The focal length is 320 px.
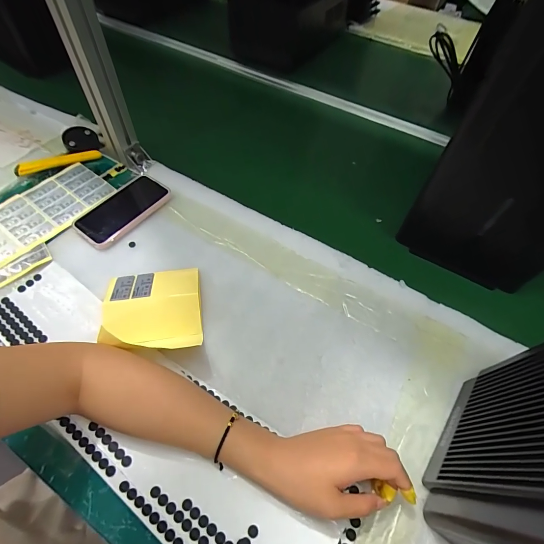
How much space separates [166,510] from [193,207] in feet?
1.362

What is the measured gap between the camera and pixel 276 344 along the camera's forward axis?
41.3cm

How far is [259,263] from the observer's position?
476 mm

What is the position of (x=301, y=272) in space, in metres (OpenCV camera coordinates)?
(0.044, 0.001, 0.468)

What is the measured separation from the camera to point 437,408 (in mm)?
374

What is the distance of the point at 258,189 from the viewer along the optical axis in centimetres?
127.1

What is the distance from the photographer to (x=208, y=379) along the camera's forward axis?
388 millimetres

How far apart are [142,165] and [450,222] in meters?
0.526

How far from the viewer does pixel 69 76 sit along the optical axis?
77.7 centimetres

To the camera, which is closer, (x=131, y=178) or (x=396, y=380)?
(x=396, y=380)

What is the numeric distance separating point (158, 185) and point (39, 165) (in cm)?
22.7

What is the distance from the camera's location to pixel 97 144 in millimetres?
612

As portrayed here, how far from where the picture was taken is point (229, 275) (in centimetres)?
45.7

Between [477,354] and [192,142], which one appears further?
[192,142]

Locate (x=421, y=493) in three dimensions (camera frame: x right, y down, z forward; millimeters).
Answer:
(156, 231, 331)

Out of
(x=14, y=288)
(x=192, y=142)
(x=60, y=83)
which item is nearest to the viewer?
(x=14, y=288)

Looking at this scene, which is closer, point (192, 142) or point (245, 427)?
point (245, 427)

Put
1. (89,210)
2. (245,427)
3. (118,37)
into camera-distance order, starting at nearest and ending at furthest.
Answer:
(245,427) → (89,210) → (118,37)

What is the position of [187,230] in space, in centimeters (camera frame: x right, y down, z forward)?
(-13.6, -6.7, 51.2)

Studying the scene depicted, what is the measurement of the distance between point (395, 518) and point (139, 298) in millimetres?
378

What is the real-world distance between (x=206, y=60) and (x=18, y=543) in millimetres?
1056

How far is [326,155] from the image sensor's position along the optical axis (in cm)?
94.0

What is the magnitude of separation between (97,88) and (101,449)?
1.639 feet
